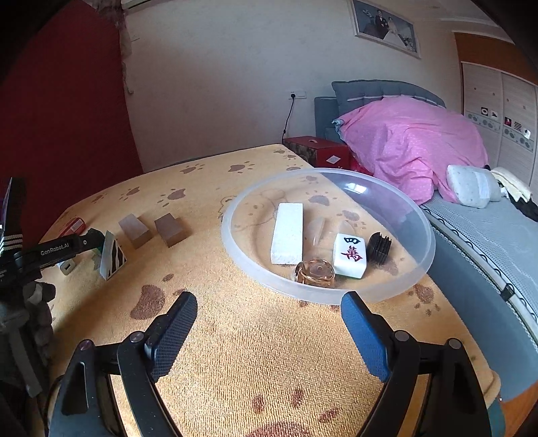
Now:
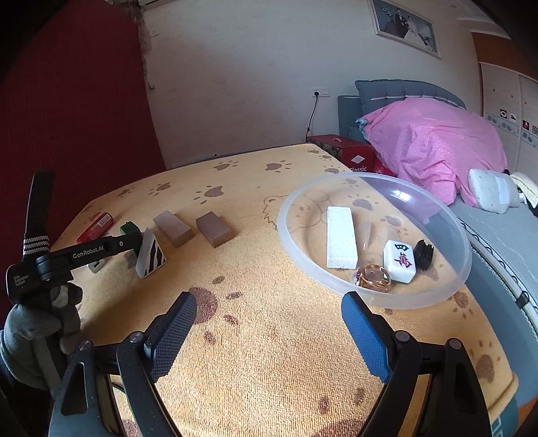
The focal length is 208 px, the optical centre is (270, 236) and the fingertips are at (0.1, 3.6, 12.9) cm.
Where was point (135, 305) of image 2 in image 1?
[98, 303]
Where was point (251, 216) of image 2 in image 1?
[206, 216]
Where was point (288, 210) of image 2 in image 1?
[236, 208]
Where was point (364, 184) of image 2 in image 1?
[325, 180]
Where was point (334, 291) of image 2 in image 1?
[273, 287]
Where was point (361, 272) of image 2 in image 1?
[300, 267]
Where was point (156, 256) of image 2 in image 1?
[117, 257]
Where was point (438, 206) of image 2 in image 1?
[402, 199]
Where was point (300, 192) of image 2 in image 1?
[252, 191]
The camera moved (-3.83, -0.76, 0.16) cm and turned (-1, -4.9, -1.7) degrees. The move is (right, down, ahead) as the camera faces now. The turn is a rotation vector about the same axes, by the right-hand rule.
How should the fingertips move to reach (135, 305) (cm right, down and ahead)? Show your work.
In image 1: (98, 303)
Lens distortion: too large to triangulate
Depth ≈ 18.5 cm
Right of the camera ≈ -14.8 cm
Down from the camera ≈ 7.5 cm
Offset = (right, down, depth) − fingertips = (-14.8, 7.5, 18.5) − (0.1, 3.6, 12.9) = (-14.9, 3.9, 5.6) cm
Would closing now pinch that exact spot? no
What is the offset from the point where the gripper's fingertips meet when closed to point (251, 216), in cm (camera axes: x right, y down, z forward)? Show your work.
In image 1: (206, 216)
Lens distortion: too large to triangulate
Depth ≈ 28.9 cm
Right of the camera = (x − centre x) × depth ÷ focal length = (251 − 270) × 28.9 ÷ 208 = -2.6 cm
Down from the camera = (y − centre y) × depth ÷ focal length = (216 − 236) × 28.9 ÷ 208 = -2.8 cm
Offset = (right, down, depth) − fingertips = (-2.6, -2.8, 28.9) − (0.1, 3.6, 12.9) = (-2.7, -6.4, 16.0) cm
Would closing now pinch that exact spot? no
